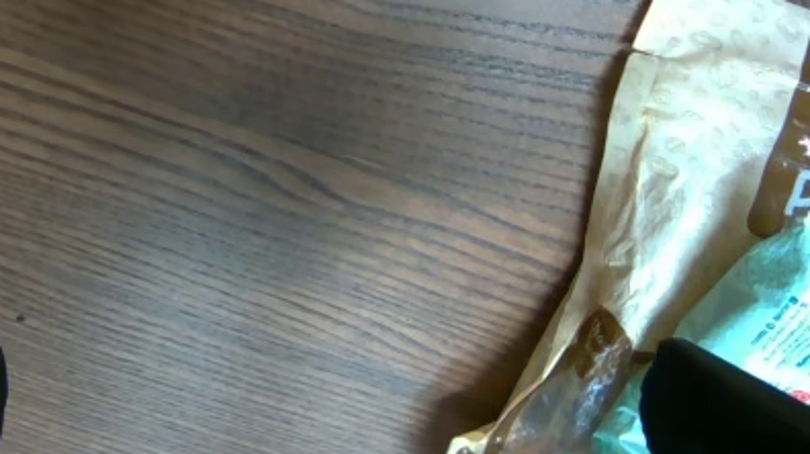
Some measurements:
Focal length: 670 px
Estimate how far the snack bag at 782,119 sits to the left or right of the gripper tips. 5.3 inches right, more or less.
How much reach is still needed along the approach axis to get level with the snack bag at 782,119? Close to 4.0 inches.
